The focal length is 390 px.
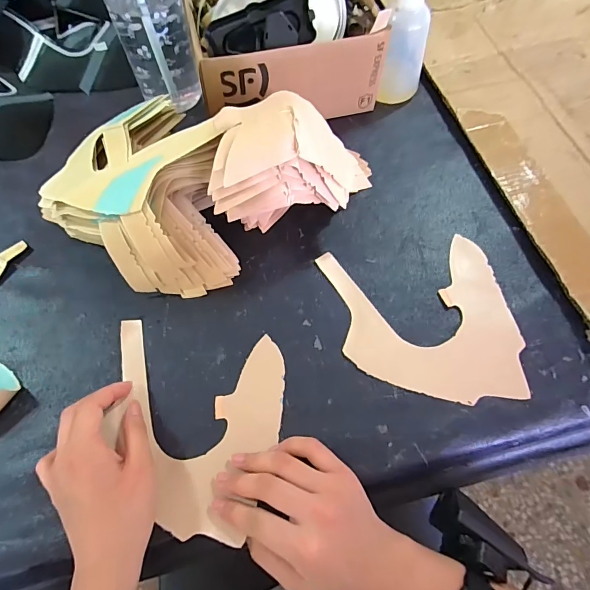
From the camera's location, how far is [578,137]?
1.476ft

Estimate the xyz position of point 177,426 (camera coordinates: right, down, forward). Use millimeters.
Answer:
(-100, 109, 328)

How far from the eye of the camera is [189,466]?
0.314m

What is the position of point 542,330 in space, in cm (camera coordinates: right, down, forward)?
(22.0, 3.1, 36.9)

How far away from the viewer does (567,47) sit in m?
0.517

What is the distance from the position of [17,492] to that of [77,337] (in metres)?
0.132

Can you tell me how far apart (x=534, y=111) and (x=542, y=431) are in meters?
0.360

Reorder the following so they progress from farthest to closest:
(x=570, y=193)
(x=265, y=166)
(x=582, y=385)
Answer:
1. (x=570, y=193)
2. (x=582, y=385)
3. (x=265, y=166)

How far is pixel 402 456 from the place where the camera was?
0.322 metres

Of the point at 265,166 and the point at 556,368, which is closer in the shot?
the point at 265,166

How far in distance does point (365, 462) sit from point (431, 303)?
157 millimetres

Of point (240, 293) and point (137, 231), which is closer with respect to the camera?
point (137, 231)

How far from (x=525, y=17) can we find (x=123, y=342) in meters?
0.662

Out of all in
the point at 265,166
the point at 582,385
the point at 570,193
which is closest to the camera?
the point at 265,166

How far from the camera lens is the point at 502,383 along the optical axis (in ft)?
1.133

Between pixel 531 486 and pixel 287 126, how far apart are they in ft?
3.649

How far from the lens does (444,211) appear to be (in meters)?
0.426

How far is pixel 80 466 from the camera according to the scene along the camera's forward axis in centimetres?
25.8

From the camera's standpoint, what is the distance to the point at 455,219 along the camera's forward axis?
422mm

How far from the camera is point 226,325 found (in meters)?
0.369

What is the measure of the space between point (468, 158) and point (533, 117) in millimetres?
94

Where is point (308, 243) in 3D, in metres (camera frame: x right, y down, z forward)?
(0.013, -0.055, 0.409)

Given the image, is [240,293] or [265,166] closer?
[265,166]
